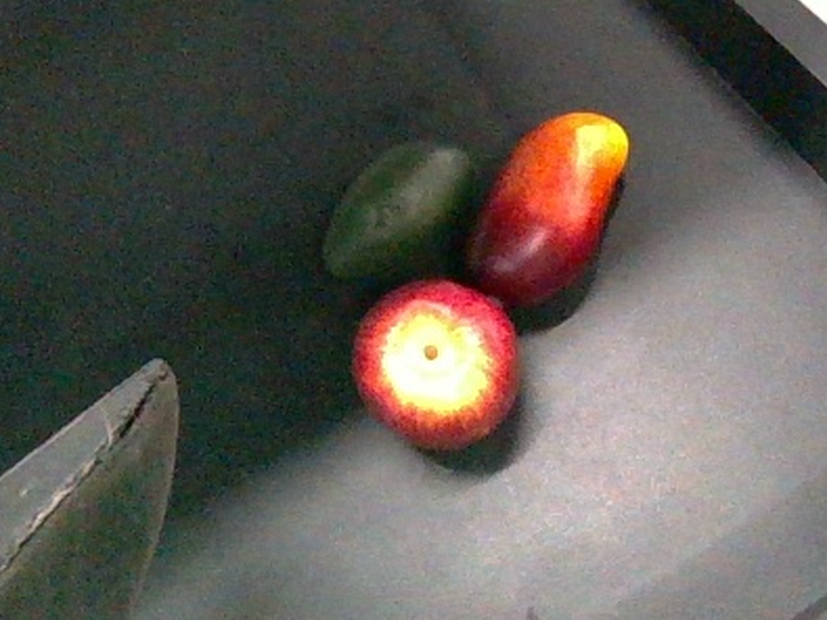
Relative to the green fruit @ (x=400, y=220), the red fruit @ (x=541, y=223) is on the right in the image.
In the camera's frame, moving the apple @ (x=434, y=352) to where the red fruit @ (x=541, y=223) is takes 5.2 cm right, 5.9 cm up and 3.4 cm forward.
For the apple versus the green fruit @ (x=400, y=220) in the camera frame, the vertical direction is down.
